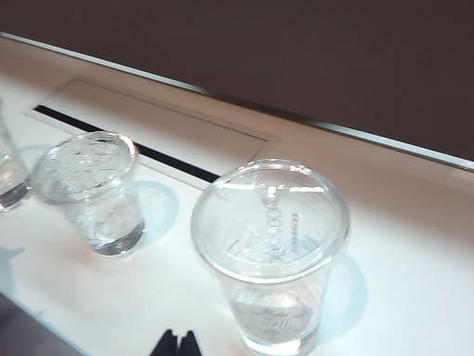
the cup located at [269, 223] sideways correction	35 mm to the right
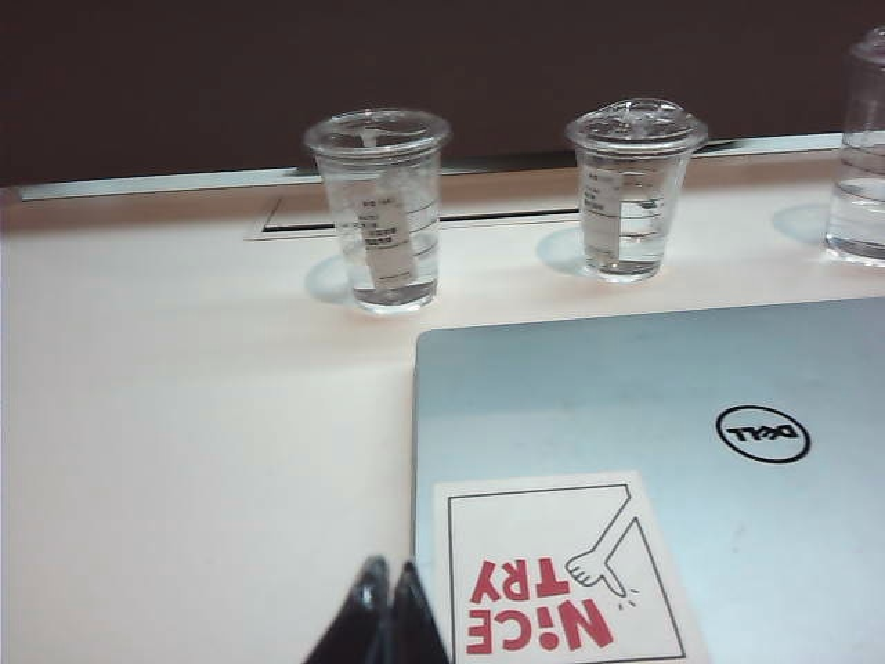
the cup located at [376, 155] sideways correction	41 mm to the left
